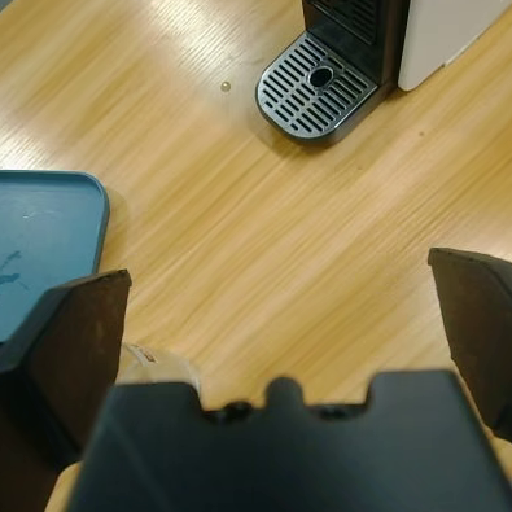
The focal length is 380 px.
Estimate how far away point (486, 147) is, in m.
0.30
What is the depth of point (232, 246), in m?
0.32
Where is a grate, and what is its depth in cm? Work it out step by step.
Position in the image: (311, 91)
Opposite edges: (276, 124), (341, 59)
Apparent span = √((341 − 276)² + (124 − 59)²) = 92 px
Real span ≈ 7.4 cm
Distance = focal length × real span ÷ apparent span = 380 × 7.4 ÷ 92 = 30.6 cm
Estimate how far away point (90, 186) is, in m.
0.35
